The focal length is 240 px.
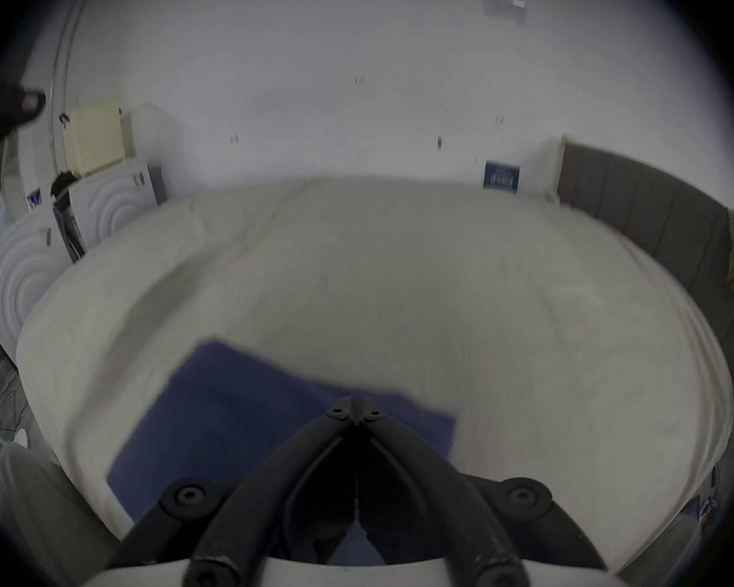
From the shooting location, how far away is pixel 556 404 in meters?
0.16

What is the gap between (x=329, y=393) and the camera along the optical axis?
18.9cm

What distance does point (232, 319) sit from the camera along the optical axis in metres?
0.26

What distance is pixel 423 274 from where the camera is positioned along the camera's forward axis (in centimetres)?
33.0

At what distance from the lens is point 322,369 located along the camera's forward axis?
21.0 cm

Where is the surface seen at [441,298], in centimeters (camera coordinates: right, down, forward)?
(9.2, 0.6, 28.7)

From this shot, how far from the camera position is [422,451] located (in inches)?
2.59

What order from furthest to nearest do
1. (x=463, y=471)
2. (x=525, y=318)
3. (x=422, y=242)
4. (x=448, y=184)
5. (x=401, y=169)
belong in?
(x=401, y=169) → (x=448, y=184) → (x=422, y=242) → (x=525, y=318) → (x=463, y=471)

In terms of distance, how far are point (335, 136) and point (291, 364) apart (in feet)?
3.42

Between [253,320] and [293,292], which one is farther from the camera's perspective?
[293,292]

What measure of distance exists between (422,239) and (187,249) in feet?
1.58

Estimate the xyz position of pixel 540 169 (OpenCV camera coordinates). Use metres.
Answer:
(0.840, -0.598, 0.863)

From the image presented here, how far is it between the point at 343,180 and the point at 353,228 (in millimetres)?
555

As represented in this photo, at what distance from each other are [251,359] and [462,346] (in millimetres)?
210

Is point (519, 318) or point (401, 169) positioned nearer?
point (519, 318)

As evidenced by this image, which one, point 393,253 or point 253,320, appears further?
point 393,253

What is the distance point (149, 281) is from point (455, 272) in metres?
0.53

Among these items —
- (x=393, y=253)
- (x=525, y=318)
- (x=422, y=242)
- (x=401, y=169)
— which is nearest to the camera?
(x=525, y=318)

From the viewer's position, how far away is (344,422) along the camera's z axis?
3.33 inches

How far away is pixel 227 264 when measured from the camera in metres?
0.35

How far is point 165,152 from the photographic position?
0.95m

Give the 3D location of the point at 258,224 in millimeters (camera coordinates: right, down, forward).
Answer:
(-243, -155, 490)

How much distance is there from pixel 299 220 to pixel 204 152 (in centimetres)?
106.5
